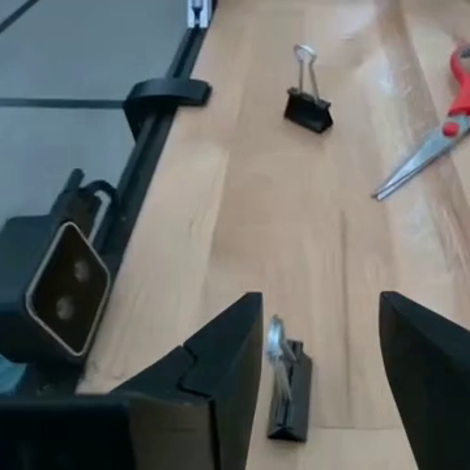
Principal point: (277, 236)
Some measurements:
Could you estimate how far the binder clip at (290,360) is from the gripper's fingertips in each direction? Please give signed x, y, z in cm, where the axes are x right, y down, z forward.
Answer:
(-0.6, 2.9, 5.4)
